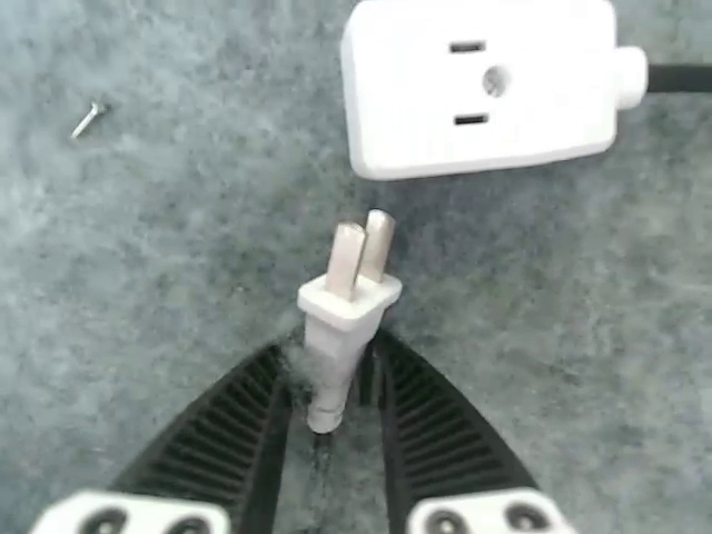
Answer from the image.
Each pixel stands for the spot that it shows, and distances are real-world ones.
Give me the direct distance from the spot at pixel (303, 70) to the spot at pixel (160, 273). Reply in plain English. Somewhere around 5.5 cm.
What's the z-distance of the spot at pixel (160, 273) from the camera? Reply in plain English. Roughly 11.4 cm from the viewpoint.
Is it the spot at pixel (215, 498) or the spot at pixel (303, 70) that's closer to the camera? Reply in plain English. The spot at pixel (215, 498) is closest.
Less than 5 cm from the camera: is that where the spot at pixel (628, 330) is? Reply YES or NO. NO
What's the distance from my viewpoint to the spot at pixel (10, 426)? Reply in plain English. About 12.2 cm from the camera.
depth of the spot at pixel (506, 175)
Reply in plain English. Roughly 11.0 cm from the viewpoint.
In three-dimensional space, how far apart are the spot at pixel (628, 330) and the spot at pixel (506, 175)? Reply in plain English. I'd say 4.6 cm.
